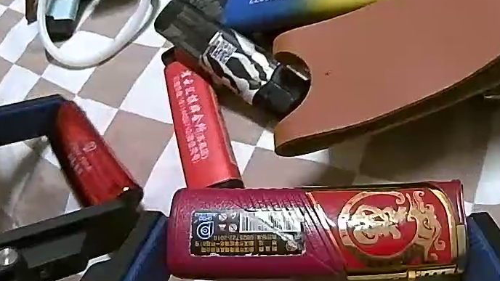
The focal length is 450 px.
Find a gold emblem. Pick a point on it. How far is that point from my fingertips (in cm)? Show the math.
Where the fingertips would meet: at (321, 222), depth ≈ 12.9 cm
Gold emblem: at (378, 228), depth ≈ 10.2 cm
Ahead = object depth - fingertip depth = 10.2 - 12.9 = -2.7 cm
Right of the fingertips ≈ 1.3 cm
Down from the fingertips ≈ -0.6 cm
Distance = sqrt(ahead^2 + right^2 + down^2) = sqrt((-2.7)^2 + 1.3^2 + (-0.6)^2) = 3.1 cm
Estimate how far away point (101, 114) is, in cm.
19.4
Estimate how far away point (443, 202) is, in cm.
10.6
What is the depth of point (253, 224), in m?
0.105
